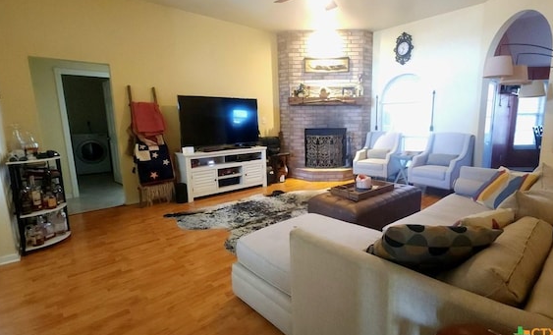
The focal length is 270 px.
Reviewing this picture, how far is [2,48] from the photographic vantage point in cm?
289

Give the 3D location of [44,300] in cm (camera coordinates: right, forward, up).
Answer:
(-153, 184, -88)

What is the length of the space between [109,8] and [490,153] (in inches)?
272

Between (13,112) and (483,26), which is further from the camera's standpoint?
(483,26)

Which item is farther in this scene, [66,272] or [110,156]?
[110,156]

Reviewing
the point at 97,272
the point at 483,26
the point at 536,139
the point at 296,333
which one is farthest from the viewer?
the point at 536,139

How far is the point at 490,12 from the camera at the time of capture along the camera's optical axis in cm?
371

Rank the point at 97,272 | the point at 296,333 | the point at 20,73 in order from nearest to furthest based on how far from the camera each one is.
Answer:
1. the point at 296,333
2. the point at 97,272
3. the point at 20,73

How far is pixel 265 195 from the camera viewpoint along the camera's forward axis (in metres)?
4.16

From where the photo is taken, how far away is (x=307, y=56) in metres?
5.08

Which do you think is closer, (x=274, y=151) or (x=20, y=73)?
(x=20, y=73)

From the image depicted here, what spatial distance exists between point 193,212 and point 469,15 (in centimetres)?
487

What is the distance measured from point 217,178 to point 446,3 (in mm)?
4187

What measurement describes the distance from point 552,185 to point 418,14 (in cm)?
368

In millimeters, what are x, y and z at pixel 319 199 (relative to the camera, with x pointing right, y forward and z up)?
(402, 2530, -300)

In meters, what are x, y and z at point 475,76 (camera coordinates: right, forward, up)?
(3.00, 4.03, 1.37)

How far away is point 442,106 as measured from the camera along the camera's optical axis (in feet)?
14.7

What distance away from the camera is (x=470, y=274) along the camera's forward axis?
2.60ft

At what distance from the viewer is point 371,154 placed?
471cm

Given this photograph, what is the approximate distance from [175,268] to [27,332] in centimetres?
86

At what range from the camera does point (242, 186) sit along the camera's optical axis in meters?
4.44

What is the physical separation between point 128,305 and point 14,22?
3.26m

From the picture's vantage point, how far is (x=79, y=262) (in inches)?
90.7
